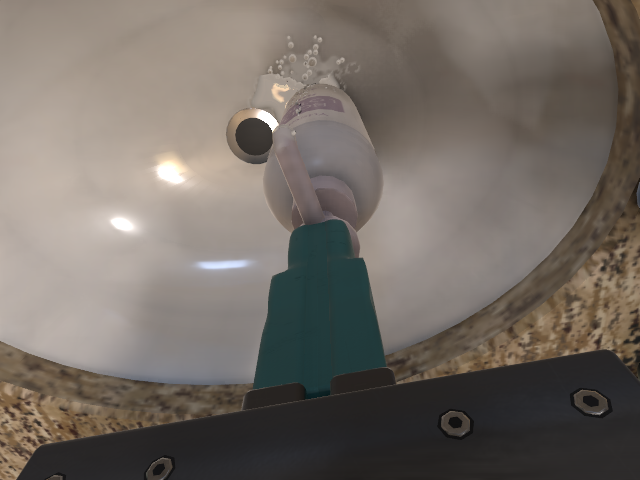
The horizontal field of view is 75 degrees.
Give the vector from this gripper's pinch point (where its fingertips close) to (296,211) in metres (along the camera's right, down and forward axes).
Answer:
(-0.012, -0.018, 0.024)

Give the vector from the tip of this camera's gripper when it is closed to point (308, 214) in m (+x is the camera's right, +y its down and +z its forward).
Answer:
(-0.006, -0.015, -0.007)

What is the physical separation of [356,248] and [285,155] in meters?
0.043

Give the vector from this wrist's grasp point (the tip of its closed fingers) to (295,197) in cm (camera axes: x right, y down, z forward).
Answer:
(-1.1, -2.0, -0.9)

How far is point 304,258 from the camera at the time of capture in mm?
126

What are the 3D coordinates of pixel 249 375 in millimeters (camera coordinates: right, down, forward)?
(-54, 103, 316)

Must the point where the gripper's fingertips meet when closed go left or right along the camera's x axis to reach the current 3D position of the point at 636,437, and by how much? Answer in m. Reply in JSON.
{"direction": "right", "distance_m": 0.036}

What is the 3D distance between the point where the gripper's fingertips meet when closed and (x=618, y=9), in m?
0.170

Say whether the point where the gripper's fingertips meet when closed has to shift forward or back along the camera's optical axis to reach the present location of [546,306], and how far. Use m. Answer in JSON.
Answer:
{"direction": "forward", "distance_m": 0.089}

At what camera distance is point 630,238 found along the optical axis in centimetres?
21.9

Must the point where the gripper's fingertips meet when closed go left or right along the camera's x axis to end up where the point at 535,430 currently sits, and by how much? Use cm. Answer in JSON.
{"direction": "right", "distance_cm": 2.6}

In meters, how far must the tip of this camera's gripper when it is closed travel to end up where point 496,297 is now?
0.171

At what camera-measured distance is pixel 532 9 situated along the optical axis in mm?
224

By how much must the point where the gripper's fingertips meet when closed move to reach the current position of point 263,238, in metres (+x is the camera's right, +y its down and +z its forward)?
(-0.054, -0.007, 0.227)

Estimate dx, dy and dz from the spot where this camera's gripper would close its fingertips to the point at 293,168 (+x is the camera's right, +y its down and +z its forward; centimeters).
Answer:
(-1.1, -3.0, -1.4)

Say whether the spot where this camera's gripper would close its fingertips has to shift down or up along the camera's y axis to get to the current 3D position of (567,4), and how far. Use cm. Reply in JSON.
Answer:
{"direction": "up", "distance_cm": 12.2}

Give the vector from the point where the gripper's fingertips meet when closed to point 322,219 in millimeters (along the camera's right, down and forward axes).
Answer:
(-1, -13, -4)

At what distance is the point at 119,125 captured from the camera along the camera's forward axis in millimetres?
335
